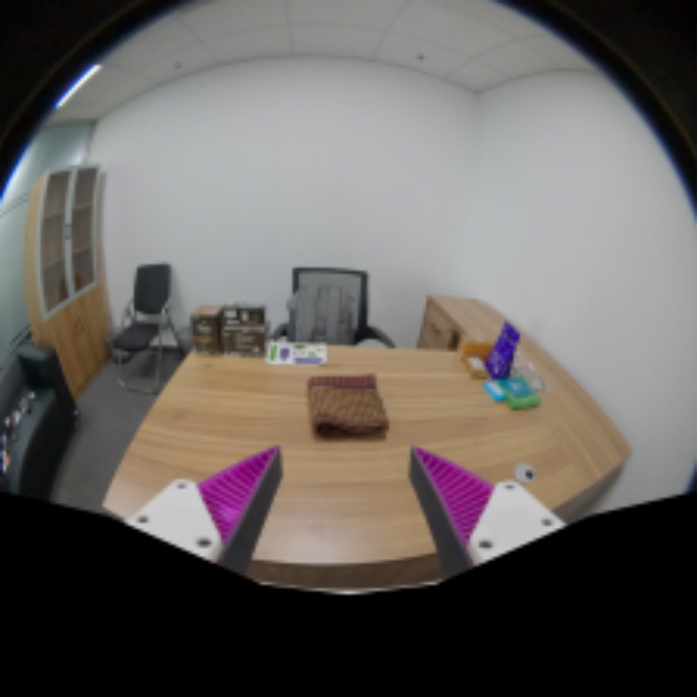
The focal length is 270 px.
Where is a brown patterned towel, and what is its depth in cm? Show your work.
Pixel: (340, 406)
Opposite edges: (312, 407), (381, 404)
Size in the image = √((381 - 312)² + (407 - 404)²) = 69 px
Actual size ≈ 16.5 cm
Distance = focal length × actual size / size in the image = 270 × 16.5 / 69 = 64.6 cm
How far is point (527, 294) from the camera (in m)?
1.319
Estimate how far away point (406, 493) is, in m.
0.466
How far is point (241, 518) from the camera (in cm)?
8.3
